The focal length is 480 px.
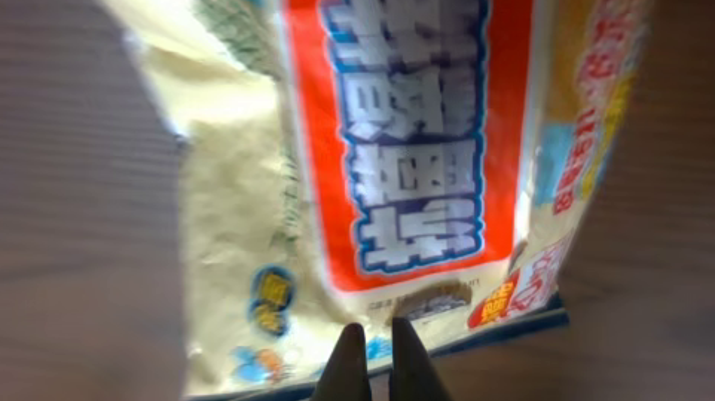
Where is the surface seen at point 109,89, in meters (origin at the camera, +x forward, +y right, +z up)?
(0.129, -0.067, 0.030)

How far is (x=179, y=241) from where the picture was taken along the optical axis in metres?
0.17

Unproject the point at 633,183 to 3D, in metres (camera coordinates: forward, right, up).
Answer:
(0.150, 0.088, 0.005)

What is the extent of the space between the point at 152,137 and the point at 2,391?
19.6cm

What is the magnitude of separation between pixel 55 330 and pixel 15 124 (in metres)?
0.11

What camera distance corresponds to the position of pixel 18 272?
0.599 ft

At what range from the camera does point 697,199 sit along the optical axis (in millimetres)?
155

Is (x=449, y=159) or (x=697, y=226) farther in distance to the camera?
(x=697, y=226)

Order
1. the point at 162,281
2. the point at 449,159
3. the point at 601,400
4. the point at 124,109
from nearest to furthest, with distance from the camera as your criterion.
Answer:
1. the point at 449,159
2. the point at 124,109
3. the point at 162,281
4. the point at 601,400

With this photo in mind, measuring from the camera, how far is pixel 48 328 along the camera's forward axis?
209mm

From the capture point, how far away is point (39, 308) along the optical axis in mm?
198

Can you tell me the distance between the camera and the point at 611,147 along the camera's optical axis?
141mm

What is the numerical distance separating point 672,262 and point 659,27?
0.323ft

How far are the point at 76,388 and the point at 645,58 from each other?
0.919 ft

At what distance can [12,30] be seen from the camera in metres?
0.12

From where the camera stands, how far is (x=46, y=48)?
0.397ft

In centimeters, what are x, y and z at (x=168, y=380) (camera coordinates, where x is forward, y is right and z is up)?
(23.9, -9.2, -8.8)

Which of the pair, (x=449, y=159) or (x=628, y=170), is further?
(x=628, y=170)

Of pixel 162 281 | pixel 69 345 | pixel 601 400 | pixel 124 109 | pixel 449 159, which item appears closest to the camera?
pixel 449 159

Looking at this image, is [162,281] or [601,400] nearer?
[162,281]

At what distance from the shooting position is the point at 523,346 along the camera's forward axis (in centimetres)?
21.6

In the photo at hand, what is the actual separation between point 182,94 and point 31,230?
9.1cm
